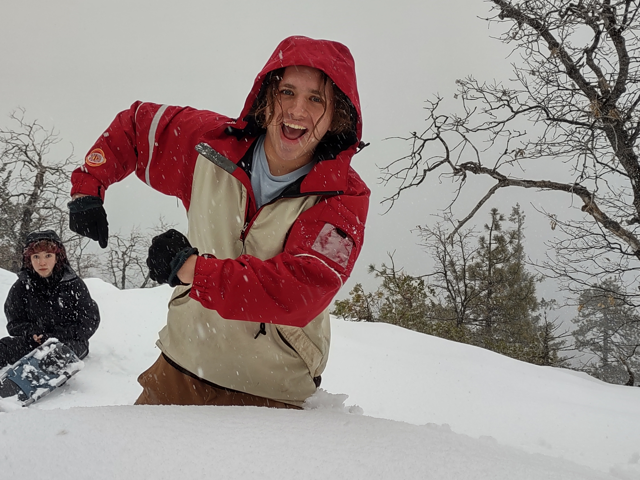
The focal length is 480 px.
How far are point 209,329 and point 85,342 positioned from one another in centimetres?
308

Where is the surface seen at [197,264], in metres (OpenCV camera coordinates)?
(-0.39, 0.08, 1.47)

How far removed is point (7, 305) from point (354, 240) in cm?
406

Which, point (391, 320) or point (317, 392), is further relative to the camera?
point (391, 320)

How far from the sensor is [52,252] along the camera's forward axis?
4.23m

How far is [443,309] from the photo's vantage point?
14.1 meters

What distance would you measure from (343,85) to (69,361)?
325 centimetres

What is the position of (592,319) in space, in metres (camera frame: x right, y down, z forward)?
(16.26, 4.72, 31.76)

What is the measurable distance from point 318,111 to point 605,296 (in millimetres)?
7559

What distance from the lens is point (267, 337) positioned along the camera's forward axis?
1.87 m

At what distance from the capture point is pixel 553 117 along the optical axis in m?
7.71

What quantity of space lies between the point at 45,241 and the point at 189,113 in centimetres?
299

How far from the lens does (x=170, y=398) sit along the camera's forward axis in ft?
6.62

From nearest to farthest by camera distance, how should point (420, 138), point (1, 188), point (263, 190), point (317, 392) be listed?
point (263, 190) → point (317, 392) → point (420, 138) → point (1, 188)

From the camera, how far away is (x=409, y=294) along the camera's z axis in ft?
38.5

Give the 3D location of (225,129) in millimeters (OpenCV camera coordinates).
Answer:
(-380, -440, 1864)

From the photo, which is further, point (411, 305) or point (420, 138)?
point (411, 305)

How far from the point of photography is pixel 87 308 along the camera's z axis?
4.35m

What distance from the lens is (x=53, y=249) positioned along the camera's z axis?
4.26 m

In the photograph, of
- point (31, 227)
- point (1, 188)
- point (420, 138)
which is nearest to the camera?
point (420, 138)

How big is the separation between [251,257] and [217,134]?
0.61 metres

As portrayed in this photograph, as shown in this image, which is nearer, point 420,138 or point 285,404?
point 285,404

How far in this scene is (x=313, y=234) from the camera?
5.26 ft
